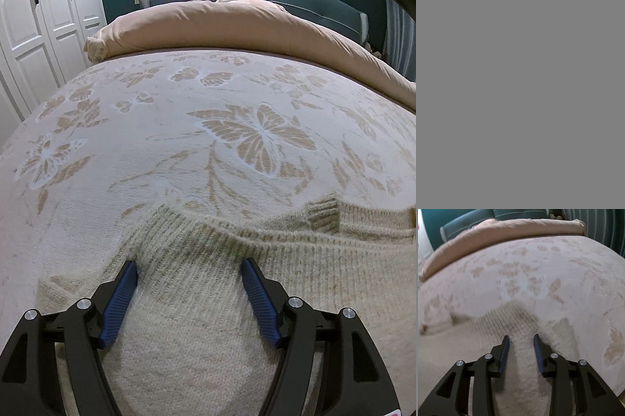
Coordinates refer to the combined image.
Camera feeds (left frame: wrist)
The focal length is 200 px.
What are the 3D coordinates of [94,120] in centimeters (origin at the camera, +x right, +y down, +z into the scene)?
(-14.6, -11.8, 21.2)

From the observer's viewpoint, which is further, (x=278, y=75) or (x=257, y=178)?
(x=278, y=75)

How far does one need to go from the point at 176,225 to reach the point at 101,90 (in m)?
0.328

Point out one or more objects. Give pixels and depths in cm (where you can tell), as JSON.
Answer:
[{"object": "bed", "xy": [157, 144], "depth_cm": 17.3}, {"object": "ribbed cuff", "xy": [322, 212], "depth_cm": 12.0}, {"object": "sweater", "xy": [221, 288], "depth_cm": 10.1}, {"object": "pillow", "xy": [238, 28]}]

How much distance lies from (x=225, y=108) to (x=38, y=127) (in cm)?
30.7

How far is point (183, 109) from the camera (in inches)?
8.26

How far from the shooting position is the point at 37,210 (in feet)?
0.423

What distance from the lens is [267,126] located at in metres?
0.191

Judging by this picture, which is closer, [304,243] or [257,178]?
[304,243]

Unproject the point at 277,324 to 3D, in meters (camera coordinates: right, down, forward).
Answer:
(0.028, 0.045, 0.065)

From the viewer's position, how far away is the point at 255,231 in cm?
11.4

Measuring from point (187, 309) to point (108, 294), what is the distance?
4.2 cm

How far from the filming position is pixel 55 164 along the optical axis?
0.163 meters

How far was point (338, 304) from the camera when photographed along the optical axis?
9.2 centimetres

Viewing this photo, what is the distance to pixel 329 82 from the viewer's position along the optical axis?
320 millimetres

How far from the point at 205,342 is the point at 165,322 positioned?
2.4cm

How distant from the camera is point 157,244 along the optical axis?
0.353ft

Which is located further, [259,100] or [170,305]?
[259,100]
